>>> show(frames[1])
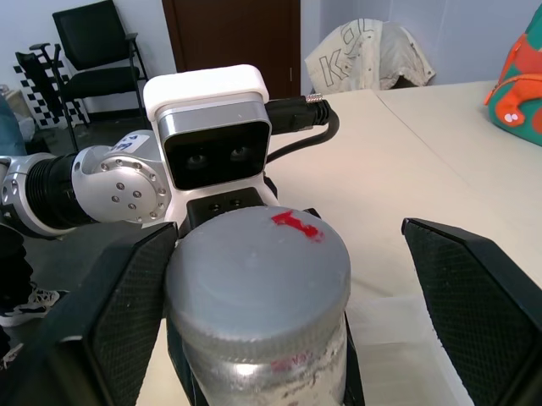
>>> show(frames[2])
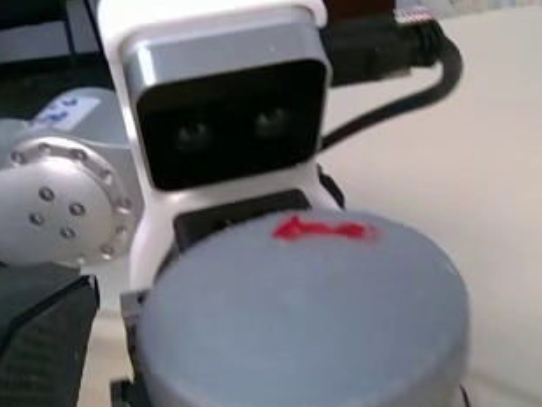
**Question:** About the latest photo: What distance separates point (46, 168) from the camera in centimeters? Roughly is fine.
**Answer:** 25 cm

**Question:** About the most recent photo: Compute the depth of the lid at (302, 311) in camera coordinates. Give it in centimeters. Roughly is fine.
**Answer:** 10 cm

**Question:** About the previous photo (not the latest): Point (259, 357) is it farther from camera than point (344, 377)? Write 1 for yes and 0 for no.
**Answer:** 0

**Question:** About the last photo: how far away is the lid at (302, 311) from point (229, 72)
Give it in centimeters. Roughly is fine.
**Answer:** 7 cm

